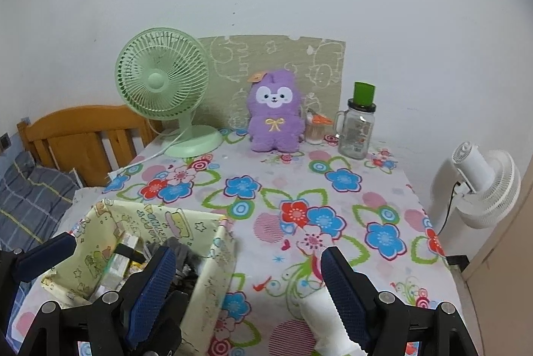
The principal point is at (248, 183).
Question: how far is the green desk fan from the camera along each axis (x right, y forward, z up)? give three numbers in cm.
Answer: (-17.2, 41.5, 21.8)

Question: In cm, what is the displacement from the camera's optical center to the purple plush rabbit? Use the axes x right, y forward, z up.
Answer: (6.7, 54.0, 17.7)

